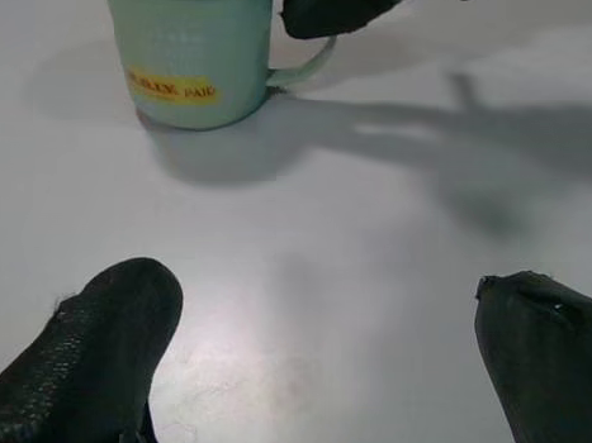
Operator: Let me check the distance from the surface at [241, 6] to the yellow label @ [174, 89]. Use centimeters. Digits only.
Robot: 5.2
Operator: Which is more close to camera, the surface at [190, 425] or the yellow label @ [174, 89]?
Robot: surface at [190, 425]
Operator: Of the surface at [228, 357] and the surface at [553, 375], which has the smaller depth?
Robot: surface at [553, 375]
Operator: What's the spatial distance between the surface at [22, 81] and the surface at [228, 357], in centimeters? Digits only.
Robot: 21.1
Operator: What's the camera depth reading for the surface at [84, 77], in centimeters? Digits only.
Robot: 29.9
